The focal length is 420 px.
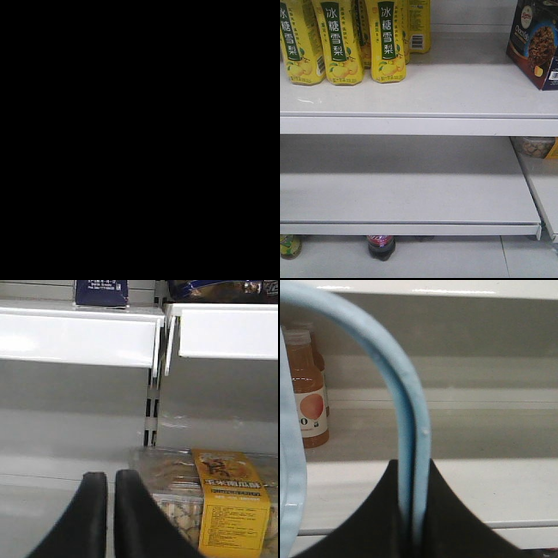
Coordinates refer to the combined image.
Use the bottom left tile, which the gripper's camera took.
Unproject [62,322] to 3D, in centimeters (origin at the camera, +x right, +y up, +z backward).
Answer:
(-4.7, 6.0, -25.7)

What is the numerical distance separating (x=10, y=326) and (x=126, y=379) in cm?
36.5

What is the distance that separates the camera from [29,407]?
0.63 meters

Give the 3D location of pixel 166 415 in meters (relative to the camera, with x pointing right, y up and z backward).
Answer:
(0.041, 0.006, -0.629)

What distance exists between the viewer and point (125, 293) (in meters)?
0.33

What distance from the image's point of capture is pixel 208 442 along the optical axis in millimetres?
637

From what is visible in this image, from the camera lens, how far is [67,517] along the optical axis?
0.296 ft

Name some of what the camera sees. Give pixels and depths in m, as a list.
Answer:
- yellow label [228, 501]: 0.485 m

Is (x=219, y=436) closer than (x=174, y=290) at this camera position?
No

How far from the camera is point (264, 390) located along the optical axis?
61.1 centimetres

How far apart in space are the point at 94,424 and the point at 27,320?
38.7 centimetres

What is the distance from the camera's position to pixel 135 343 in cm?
25.6

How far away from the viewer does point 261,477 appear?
1.782 feet

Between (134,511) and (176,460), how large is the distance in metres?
0.50

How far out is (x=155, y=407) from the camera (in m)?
0.63

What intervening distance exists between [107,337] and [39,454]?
434mm

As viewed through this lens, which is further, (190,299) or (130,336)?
(190,299)
